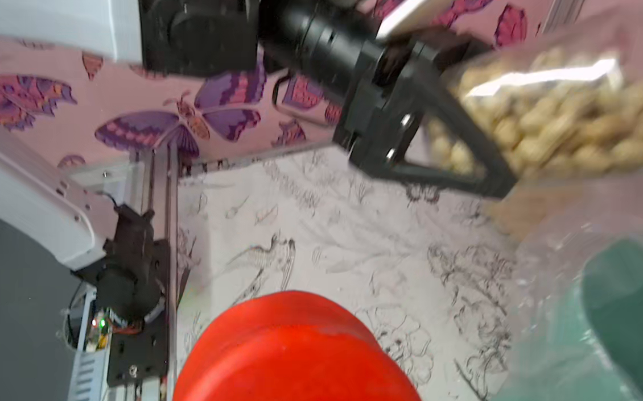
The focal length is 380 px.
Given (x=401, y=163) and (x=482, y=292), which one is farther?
(x=482, y=292)

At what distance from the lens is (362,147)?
229mm

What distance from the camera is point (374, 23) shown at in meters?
0.246

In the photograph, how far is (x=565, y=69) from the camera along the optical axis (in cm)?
18.4

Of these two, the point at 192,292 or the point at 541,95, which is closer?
the point at 541,95

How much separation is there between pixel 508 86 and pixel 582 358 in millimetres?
138

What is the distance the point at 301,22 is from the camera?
0.260 meters

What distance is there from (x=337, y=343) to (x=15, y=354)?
0.584 m

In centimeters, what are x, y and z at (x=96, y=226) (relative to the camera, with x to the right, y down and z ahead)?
(-23.4, 2.5, 38.4)

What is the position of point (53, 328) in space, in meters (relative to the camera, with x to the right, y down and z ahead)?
(-0.363, 0.162, 0.492)

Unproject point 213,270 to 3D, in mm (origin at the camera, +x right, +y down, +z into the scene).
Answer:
(-160, 97, 550)

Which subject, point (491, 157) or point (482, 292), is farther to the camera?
point (482, 292)

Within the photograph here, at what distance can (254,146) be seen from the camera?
2.546ft

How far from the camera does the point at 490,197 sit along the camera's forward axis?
8.07 inches

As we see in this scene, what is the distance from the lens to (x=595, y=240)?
0.782 feet

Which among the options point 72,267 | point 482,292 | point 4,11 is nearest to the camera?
point 4,11

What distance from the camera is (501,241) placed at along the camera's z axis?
56.5cm

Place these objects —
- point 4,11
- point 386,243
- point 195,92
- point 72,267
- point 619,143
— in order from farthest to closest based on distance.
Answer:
1. point 195,92
2. point 386,243
3. point 72,267
4. point 4,11
5. point 619,143

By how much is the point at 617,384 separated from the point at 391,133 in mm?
159

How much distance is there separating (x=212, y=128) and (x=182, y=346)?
0.391m

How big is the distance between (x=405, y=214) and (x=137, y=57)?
0.449m

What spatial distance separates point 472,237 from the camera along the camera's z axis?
0.571m

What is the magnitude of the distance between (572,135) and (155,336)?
0.479 metres
